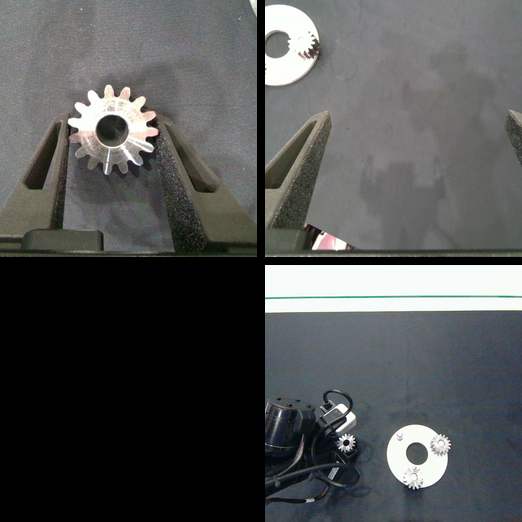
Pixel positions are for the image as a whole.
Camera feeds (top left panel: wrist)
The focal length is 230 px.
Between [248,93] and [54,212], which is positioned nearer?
[54,212]

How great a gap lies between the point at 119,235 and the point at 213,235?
0.286 feet

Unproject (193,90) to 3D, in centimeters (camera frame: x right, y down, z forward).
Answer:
(3.5, -2.1, 13.5)

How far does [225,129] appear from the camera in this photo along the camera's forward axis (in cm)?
14.0

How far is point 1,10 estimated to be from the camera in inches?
4.62

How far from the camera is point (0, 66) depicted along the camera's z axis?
0.398 feet

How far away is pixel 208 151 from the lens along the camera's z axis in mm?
141

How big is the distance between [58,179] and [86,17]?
0.296 ft

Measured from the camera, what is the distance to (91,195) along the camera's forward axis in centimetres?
13.7

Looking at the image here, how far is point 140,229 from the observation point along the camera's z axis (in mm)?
143

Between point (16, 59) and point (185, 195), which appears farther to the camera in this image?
point (16, 59)

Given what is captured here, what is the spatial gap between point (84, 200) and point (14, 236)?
7.9cm

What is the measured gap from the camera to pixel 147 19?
12.7 cm

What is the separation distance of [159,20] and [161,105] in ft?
0.149

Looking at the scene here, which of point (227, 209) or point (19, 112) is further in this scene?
point (19, 112)

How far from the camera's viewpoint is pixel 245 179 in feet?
0.479

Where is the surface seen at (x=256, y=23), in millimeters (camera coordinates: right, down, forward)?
(67, -55, 134)
